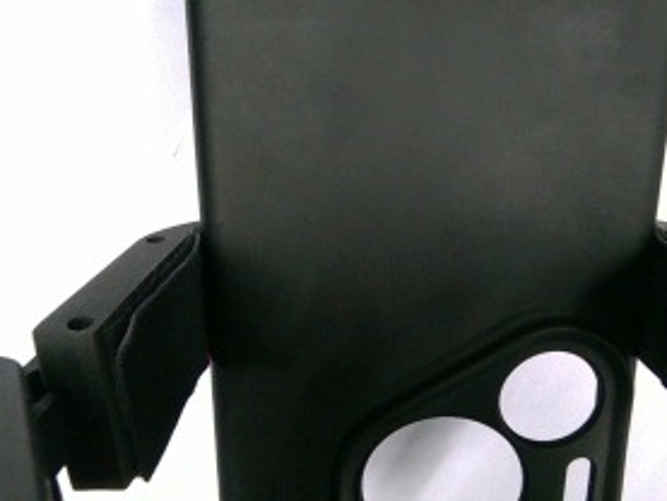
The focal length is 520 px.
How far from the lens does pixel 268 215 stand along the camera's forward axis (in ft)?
0.265

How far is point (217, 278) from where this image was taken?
0.084 metres

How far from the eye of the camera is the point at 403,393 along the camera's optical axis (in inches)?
3.37

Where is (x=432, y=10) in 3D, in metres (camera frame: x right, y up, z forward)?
(0.014, 0.033, 0.072)

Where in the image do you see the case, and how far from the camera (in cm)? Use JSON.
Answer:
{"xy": [422, 179], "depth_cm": 7.7}

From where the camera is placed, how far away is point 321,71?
0.246ft

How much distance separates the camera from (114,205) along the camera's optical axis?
15.3 cm

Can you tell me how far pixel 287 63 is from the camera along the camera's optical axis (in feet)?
0.247

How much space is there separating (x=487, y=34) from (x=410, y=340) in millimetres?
47

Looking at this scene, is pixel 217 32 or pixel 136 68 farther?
pixel 136 68

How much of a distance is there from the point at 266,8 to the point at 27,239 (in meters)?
0.115

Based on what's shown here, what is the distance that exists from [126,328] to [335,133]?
3.8cm

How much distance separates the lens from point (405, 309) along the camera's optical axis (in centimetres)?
8.2

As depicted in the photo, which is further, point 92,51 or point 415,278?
point 92,51

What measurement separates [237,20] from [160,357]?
0.048m

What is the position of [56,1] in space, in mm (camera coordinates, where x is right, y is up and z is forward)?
(-72, 65, 144)

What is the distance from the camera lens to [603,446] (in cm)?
8.2
